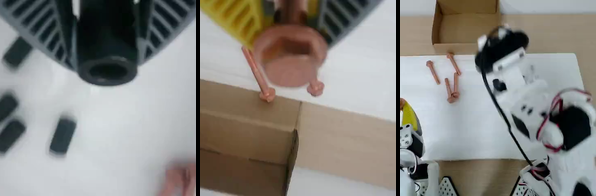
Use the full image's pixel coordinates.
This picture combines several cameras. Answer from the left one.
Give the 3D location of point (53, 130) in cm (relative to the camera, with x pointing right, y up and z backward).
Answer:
(-8.1, -6.0, -33.4)

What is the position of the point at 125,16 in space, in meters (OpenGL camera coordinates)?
(0.013, 0.037, -0.086)

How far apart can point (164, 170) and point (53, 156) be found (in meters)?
0.19

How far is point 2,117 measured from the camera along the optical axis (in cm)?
32.0

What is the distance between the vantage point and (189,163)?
0.30 metres

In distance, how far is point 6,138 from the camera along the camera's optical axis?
30.6cm

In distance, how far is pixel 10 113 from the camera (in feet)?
1.09

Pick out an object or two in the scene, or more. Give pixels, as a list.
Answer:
- black cylindrical sleeve [108,57]

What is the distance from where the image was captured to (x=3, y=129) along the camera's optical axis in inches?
12.35

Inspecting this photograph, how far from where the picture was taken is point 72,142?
326 millimetres

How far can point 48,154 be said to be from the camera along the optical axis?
0.32 metres

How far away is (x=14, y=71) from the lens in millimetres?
364
